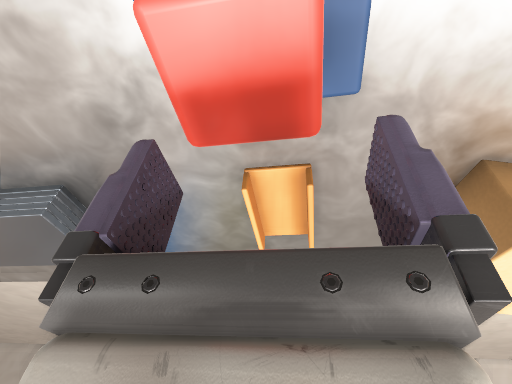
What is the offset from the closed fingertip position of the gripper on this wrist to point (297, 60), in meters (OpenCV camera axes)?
(0.017, -0.051, 0.007)

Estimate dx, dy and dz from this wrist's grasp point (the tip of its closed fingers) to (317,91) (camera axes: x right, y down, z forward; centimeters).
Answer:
(3.0, -4.0, 2.1)

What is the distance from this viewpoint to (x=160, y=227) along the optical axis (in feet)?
0.41

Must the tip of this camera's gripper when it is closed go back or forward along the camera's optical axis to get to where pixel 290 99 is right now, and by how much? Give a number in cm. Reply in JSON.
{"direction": "forward", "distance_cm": 2.3}

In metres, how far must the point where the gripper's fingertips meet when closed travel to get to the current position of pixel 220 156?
0.24

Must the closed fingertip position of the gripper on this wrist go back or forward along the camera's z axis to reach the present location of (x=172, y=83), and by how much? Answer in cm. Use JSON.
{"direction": "forward", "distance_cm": 2.1}

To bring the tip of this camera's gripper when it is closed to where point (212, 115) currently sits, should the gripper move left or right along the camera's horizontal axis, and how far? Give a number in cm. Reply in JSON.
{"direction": "left", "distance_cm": 3.0}

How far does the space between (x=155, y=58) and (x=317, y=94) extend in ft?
0.29

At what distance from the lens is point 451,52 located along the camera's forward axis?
0.25m

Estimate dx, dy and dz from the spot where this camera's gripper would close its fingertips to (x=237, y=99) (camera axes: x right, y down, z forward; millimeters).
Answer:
(-14, -38, 25)

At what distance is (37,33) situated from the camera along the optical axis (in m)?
0.26

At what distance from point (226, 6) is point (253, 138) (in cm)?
7.3

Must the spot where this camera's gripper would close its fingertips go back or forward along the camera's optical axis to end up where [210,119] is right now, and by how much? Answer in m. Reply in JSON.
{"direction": "forward", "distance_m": 0.036}

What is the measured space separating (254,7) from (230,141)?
0.08 metres

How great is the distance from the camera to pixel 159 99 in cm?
30.4

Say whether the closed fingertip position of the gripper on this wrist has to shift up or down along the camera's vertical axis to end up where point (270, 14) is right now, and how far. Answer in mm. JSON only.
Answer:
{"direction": "up", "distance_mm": 65}

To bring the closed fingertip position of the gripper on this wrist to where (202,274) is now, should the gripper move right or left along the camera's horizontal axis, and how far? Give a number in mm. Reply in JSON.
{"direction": "left", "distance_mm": 17}

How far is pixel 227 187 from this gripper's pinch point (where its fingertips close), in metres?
0.28

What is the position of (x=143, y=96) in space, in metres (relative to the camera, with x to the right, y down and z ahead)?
(-0.124, -0.105, 0.302)

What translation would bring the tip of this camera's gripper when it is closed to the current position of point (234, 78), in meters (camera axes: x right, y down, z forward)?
(-0.015, -0.046, 0.016)
